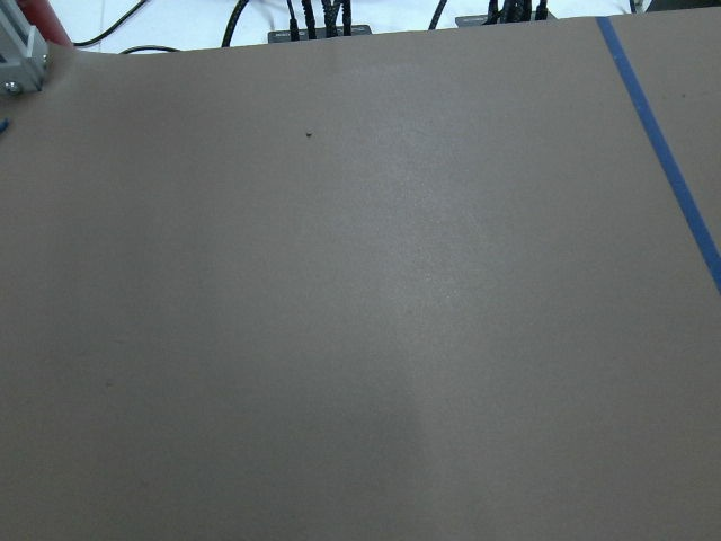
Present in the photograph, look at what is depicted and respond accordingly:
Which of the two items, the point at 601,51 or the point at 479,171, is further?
the point at 601,51

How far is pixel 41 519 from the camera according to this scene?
0.738ft

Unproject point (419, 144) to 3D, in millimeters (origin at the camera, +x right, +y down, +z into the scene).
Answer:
(35, -76, 318)

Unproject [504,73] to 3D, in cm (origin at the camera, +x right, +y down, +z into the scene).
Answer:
(9.4, -12.9, 34.5)

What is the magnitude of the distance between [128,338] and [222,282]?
53 millimetres

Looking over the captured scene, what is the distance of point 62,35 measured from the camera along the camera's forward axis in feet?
1.302

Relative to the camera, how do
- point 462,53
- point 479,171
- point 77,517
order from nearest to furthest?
point 77,517, point 479,171, point 462,53

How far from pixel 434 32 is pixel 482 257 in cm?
17.3

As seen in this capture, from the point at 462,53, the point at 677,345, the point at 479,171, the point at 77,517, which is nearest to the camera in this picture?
the point at 77,517

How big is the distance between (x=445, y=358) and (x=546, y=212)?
108 millimetres

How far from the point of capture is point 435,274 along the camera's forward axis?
0.924 feet

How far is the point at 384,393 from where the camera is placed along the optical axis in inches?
9.99

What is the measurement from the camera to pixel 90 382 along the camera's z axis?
0.822 feet

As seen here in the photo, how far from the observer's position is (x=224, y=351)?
25.9 cm

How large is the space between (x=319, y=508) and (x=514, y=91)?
0.896 ft

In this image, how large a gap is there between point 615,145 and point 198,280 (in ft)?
0.858

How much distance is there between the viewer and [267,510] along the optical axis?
0.230 meters

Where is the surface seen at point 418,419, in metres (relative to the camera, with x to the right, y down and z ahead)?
(0.027, 0.072, 0.249)

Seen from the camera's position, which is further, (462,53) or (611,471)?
(462,53)

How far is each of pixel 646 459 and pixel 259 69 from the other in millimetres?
312

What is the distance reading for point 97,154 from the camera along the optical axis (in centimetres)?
30.5

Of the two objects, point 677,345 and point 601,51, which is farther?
point 601,51

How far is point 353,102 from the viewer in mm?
330
